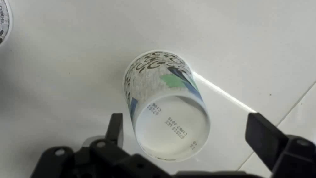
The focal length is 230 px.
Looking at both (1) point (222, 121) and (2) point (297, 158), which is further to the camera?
(1) point (222, 121)

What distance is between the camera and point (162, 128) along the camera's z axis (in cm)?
18.7

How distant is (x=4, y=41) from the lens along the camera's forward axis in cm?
25.4

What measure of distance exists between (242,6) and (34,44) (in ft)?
0.79

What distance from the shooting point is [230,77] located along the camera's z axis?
11.50 inches

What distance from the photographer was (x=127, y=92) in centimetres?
24.1

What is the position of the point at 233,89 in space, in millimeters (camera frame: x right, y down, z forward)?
(94, 1, 298)

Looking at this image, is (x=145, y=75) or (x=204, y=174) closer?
(x=204, y=174)

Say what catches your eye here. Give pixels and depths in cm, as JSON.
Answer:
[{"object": "lone upside-down paper coffee cup", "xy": [169, 115], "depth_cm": 18.3}]

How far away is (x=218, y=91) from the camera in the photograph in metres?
0.30

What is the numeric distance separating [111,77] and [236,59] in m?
0.15

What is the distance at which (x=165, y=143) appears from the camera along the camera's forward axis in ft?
0.63

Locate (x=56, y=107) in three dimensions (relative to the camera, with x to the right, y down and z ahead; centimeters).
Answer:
(-13.1, 2.4, 28.9)

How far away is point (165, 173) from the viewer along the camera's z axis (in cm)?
8.8

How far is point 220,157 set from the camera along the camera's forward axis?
1.094 feet

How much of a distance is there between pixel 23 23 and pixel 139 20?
130mm

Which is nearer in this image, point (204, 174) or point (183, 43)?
point (204, 174)

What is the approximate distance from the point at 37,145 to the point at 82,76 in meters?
0.12
